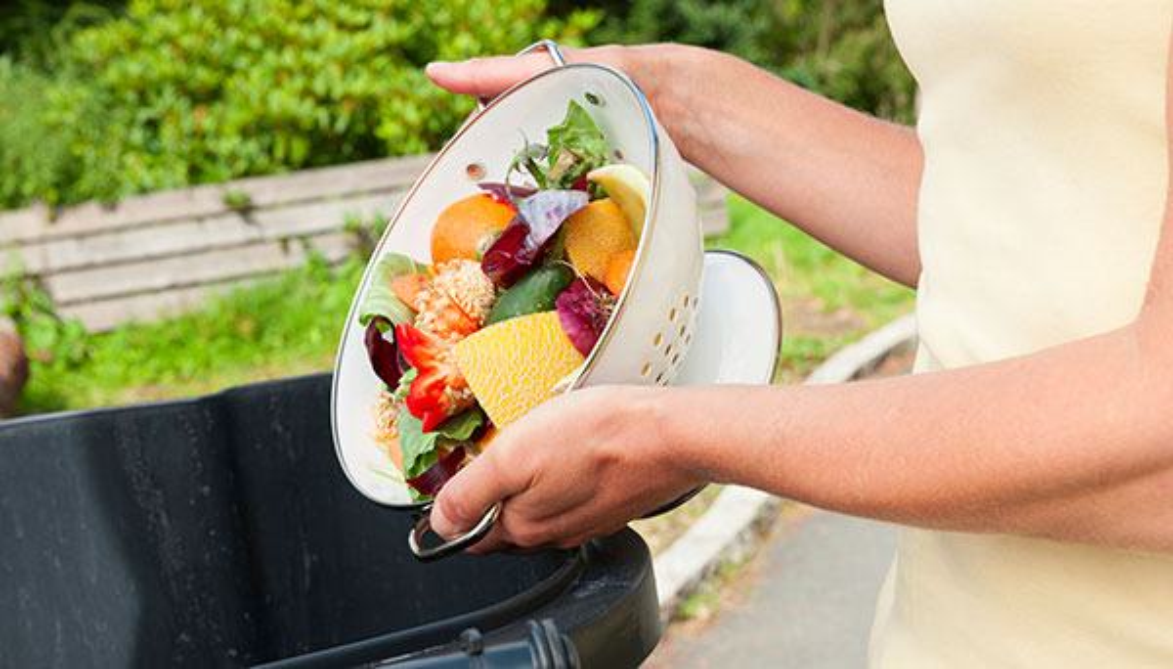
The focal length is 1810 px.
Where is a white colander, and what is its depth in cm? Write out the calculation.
Location: (485, 159)
Endpoints: (352, 480), (653, 116)
Size in pixels = √((653 − 352)² + (480 − 116)²) = 472 px
True size ≈ 24.0 cm
Depth = focal length × true size ÷ size in pixels = 1810 × 24.0 ÷ 472 = 92.0 cm
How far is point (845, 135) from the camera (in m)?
1.001
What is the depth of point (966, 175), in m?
0.823
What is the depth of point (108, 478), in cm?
107.3
